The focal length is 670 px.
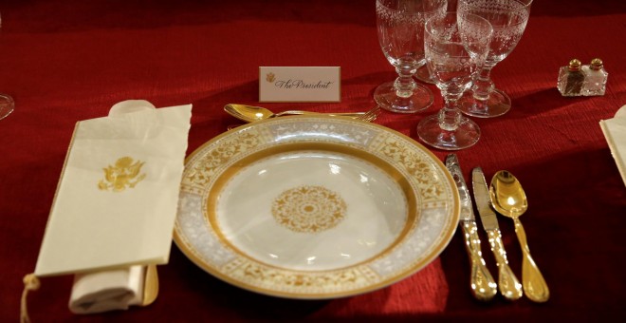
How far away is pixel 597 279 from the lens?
0.68 m

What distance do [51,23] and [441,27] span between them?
692 mm

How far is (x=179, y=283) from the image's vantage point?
0.67m

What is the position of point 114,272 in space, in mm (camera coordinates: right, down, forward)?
(-180, 100, 605)

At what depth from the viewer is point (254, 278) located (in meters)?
0.62

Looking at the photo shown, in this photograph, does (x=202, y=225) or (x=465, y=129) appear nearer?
(x=202, y=225)

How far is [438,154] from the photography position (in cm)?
86

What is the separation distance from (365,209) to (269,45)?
1.56 feet

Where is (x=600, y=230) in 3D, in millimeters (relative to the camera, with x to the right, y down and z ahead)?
(321, 77, 743)

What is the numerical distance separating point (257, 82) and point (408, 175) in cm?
35

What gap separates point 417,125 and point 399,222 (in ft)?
0.75

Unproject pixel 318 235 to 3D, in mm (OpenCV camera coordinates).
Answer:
(6, 78, 708)

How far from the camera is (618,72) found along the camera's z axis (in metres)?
1.05

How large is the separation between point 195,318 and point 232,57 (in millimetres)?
551

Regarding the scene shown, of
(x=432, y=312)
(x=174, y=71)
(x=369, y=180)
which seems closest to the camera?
(x=432, y=312)

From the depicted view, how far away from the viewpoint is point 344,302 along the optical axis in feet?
2.14

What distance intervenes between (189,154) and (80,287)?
27 cm

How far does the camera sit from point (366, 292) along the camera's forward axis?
599 millimetres

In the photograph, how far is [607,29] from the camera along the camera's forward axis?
1167 mm

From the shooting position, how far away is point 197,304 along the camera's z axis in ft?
2.12

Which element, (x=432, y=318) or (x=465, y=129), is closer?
(x=432, y=318)

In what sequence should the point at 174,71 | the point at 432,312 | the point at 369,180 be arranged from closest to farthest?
the point at 432,312
the point at 369,180
the point at 174,71

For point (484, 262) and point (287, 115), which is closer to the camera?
point (484, 262)
